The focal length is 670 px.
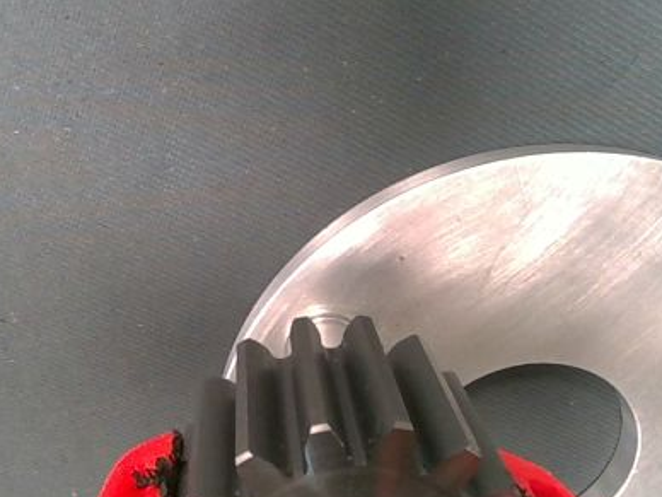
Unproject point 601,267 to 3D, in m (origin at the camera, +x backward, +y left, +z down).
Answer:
(-0.127, -0.050, 0.004)

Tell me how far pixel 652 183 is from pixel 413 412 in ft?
0.23

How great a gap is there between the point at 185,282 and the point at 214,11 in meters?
0.05

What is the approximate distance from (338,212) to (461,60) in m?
0.03

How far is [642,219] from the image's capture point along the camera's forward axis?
125 millimetres

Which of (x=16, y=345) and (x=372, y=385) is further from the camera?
(x=16, y=345)

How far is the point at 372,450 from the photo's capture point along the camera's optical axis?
0.231 feet

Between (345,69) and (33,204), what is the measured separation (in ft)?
0.20

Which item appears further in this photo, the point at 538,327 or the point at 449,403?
the point at 538,327

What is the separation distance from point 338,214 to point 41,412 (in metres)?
0.08

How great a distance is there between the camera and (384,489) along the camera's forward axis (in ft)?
0.23

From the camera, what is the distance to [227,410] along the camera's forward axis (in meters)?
0.08

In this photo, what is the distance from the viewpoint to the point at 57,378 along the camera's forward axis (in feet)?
0.44

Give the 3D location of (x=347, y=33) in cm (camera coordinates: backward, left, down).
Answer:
(-11.7, -0.2, -3.6)

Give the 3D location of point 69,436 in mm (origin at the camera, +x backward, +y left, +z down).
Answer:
(-138, 57, 41)

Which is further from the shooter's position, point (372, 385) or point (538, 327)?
point (538, 327)

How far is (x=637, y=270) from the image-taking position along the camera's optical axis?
0.420ft

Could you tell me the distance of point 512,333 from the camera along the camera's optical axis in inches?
5.11

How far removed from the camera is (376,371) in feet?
0.26

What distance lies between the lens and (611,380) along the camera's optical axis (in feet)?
0.45

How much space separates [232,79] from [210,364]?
2.25 inches
